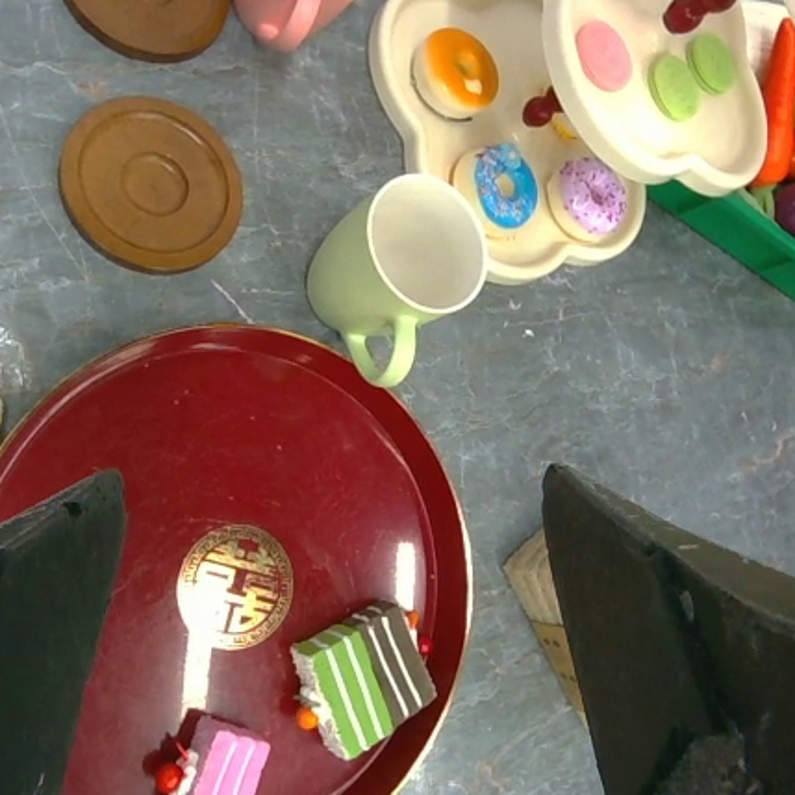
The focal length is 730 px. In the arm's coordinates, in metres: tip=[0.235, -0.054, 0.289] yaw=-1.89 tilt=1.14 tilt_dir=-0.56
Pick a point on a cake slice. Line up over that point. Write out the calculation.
Cake slice: at (225, 757)
Spot straight below the gripper: (97, 523)
Gap right in the picture ≈ 0.066 m
Gap up in the picture ≈ -0.120 m
Picture right, in the arm's axes = (cos(yaw), sin(yaw)) = (cos(-1.89), sin(-1.89)) = (-0.314, -0.949)
Picture up, in the arm's axes = (-sin(yaw), cos(yaw)) = (0.949, -0.314)
Move = gap right * picture right + gap up * picture up = 0.066 * (-0.314, -0.949) + (-0.120) * (0.949, -0.314) = (-0.135, -0.025) m
Target = tip + move = (0.235, -0.054) + (-0.135, -0.025) = (0.100, -0.079) m
Distance to move = sqrt((-0.135)^2 + (-0.025)^2) = 0.137 m
Already lined up (within 0.02 m)? 0.137 >= 0.02, so no
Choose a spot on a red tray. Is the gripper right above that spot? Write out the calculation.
Red tray: at (232, 425)
Spot straight below the gripper: (97, 523)
Gap right in the picture ≈ 0.074 m
Gap up in the picture ≈ 0.058 m
Picture right, in the arm's axes = (cos(yaw), sin(yaw)) = (cos(-1.89), sin(-1.89)) = (-0.314, -0.949)
Picture up, in the arm's axes = (-sin(yaw), cos(yaw)) = (0.949, -0.314)
Move = gap right * picture right + gap up * picture up = 0.074 * (-0.314, -0.949) + 0.058 * (0.949, -0.314) = (0.032, -0.088) m
Target = tip + move = (0.235, -0.054) + (0.032, -0.088) = (0.267, -0.142) m
Distance to move = sqrt(0.032^2 + (-0.088)^2) = 0.094 m
Lined up (within 0.02 m)? 0.094 >= 0.02, so no
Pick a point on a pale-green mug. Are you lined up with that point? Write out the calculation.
Pale-green mug: at (414, 275)
Spot straight below the gripper: (97, 523)
Gap right in the picture ≈ 0.171 m
Gap up in the picture ≈ 0.152 m
Picture right, in the arm's axes = (cos(yaw), sin(yaw)) = (cos(-1.89), sin(-1.89)) = (-0.314, -0.949)
Picture up, in the arm's axes = (-sin(yaw), cos(yaw)) = (0.949, -0.314)
Move = gap right * picture right + gap up * picture up = 0.171 * (-0.314, -0.949) + 0.152 * (0.949, -0.314) = (0.091, -0.210) m
Target = tip + move = (0.235, -0.054) + (0.091, -0.210) = (0.326, -0.264) m
Distance to move = sqrt(0.091^2 + (-0.210)^2) = 0.229 m
Lined up (within 0.02 m)? 0.229 >= 0.02, so no
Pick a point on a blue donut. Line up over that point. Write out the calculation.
Blue donut: at (508, 210)
Spot straight below the gripper: (97, 523)
Gap right in the picture ≈ 0.271 m
Gap up in the picture ≈ 0.229 m
Picture right, in the arm's axes = (cos(yaw), sin(yaw)) = (cos(-1.89), sin(-1.89)) = (-0.314, -0.949)
Picture up, in the arm's axes = (-sin(yaw), cos(yaw)) = (0.949, -0.314)
Move = gap right * picture right + gap up * picture up = 0.271 * (-0.314, -0.949) + 0.229 * (0.949, -0.314) = (0.132, -0.329) m
Target = tip + move = (0.235, -0.054) + (0.132, -0.329) = (0.367, -0.383) m
Distance to move = sqrt(0.132^2 + (-0.329)^2) = 0.354 m
Already lined up (within 0.02 m)? 0.354 >= 0.02, so no
